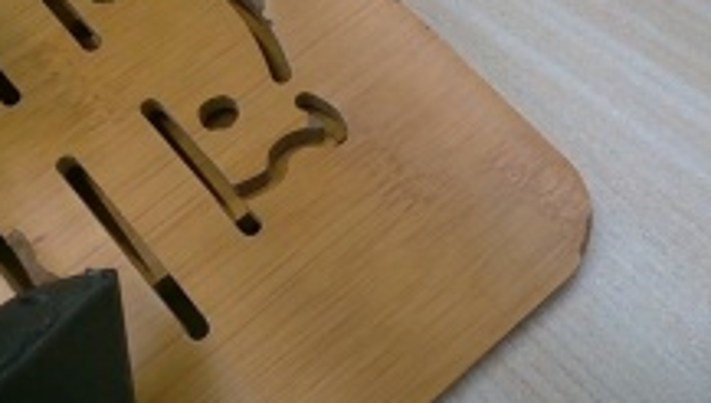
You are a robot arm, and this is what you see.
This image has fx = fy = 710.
In camera coordinates, the spot at x=706, y=368 has a depth of 9.6 centimeters.
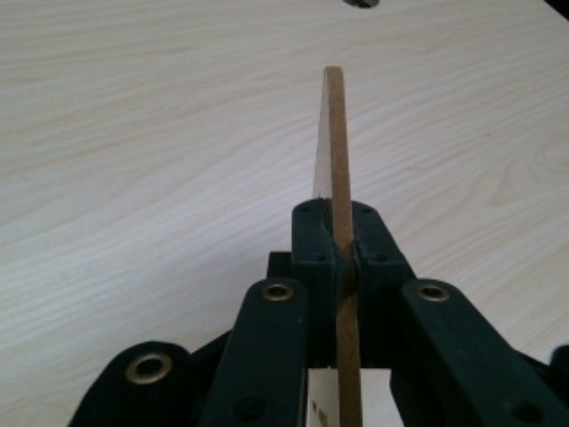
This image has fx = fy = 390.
In camera coordinates, the spot at x=422, y=40 has a depth of 41.3 centimeters.
